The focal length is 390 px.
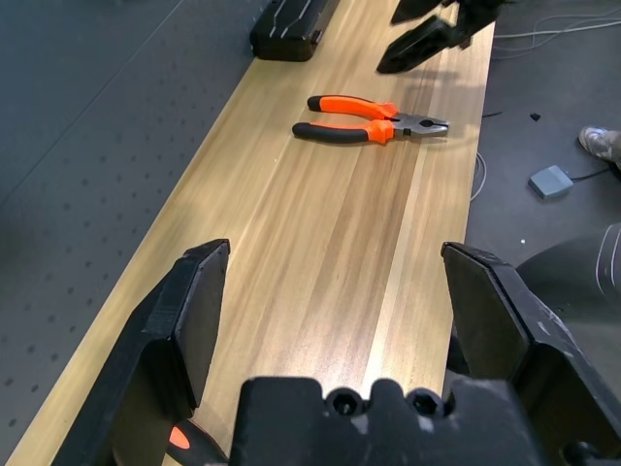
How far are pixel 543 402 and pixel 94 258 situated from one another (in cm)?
33.1

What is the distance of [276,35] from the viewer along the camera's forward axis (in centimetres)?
46.6

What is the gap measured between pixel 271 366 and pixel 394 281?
116 mm

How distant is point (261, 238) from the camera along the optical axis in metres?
0.349

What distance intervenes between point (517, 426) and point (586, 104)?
140.1cm

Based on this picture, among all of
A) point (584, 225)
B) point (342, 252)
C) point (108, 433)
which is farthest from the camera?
point (584, 225)

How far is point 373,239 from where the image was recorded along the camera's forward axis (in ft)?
1.080

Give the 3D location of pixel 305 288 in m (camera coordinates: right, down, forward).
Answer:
(-0.004, 0.045, 0.315)

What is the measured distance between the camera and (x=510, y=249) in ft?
2.957

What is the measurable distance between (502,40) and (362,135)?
1.256 metres

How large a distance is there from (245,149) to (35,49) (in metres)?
0.200

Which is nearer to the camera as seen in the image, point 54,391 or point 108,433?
point 108,433

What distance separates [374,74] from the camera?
17.76 inches

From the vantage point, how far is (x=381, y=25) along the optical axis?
50.4 centimetres

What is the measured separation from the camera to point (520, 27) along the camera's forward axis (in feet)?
4.480

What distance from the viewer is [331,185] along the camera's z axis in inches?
14.50

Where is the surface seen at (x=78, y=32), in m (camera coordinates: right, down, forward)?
(-0.164, -0.142, 0.270)

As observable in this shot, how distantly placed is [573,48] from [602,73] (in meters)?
0.152

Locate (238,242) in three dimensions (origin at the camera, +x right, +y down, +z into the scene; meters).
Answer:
(-0.066, 0.007, 0.350)

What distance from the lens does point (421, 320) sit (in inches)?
11.19

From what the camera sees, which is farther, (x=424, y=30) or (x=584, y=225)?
(x=584, y=225)

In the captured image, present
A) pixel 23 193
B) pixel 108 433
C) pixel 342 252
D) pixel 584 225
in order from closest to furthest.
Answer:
pixel 108 433
pixel 23 193
pixel 342 252
pixel 584 225

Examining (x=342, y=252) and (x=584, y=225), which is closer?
(x=342, y=252)
